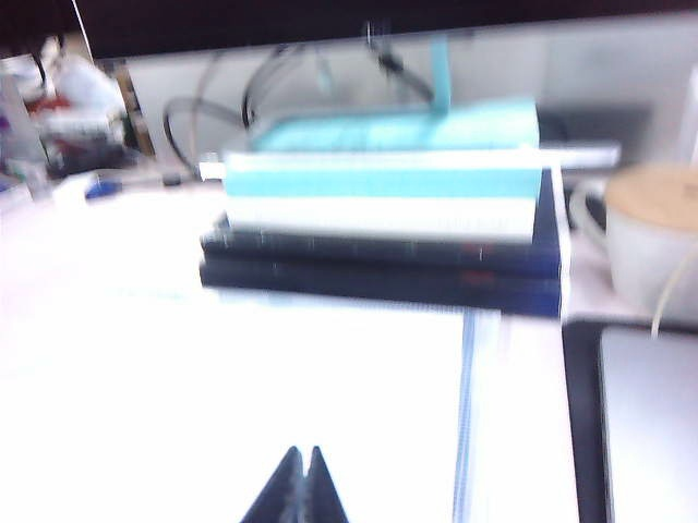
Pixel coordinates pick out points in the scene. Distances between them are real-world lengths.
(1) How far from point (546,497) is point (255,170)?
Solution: roughly 0.302 metres
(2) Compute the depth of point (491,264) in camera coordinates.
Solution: 0.347 metres.
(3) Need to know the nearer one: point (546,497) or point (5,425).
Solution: Pretty sure it's point (546,497).
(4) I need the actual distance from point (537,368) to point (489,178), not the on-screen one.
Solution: I get 0.134 metres.
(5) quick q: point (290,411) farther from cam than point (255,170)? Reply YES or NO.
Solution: NO
